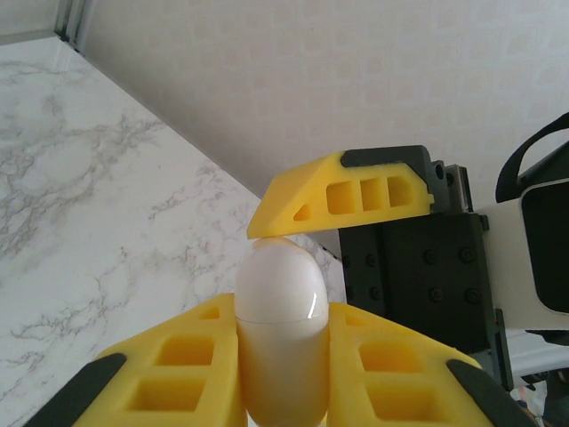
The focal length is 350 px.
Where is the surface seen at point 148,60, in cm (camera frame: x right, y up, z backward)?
(-25.8, 29.5, -67.2)

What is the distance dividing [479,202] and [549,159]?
505mm

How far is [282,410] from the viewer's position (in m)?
0.073

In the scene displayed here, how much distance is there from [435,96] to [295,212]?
1.787ft

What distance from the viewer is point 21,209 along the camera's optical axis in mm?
403

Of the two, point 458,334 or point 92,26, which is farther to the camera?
point 92,26

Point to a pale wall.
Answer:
[267, 90]

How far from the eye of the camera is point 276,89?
62.8cm

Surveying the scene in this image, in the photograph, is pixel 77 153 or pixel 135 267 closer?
pixel 135 267

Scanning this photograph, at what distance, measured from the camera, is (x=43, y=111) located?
1.650ft

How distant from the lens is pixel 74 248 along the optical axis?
0.412 metres

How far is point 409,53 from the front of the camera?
535 millimetres

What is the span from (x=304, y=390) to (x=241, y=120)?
65.3 cm

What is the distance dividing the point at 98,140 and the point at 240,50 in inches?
11.13

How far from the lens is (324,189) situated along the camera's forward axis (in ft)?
0.368

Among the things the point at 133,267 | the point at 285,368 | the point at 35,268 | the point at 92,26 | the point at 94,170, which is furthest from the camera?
the point at 92,26

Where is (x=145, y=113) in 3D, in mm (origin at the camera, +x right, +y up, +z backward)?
(-249, 182, -632)

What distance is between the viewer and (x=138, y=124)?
23.73 inches
